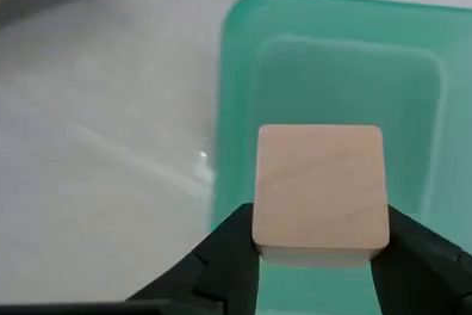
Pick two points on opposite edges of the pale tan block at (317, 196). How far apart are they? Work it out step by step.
Physical span: about 3.1 cm
Edges: (254, 196), (386, 196)
Apparent span = 386 - 254 = 132 px
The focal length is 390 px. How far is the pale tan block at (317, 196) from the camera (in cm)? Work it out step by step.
Distance = focal length * physical span / apparent span = 390 * 3.1 / 132 = 9.2 cm
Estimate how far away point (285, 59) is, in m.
0.22
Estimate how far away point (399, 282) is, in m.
0.08
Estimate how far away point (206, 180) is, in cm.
23.2
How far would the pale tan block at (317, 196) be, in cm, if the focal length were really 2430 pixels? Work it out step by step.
Distance = focal length * physical span / apparent span = 2430 * 3.1 / 132 = 57.1 cm
